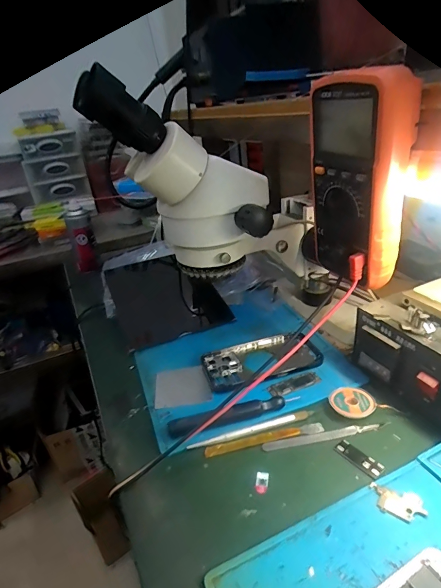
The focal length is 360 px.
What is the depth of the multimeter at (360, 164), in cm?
32.3
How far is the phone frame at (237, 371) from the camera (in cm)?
46.8
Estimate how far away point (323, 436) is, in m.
0.358
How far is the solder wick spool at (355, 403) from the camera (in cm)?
38.8
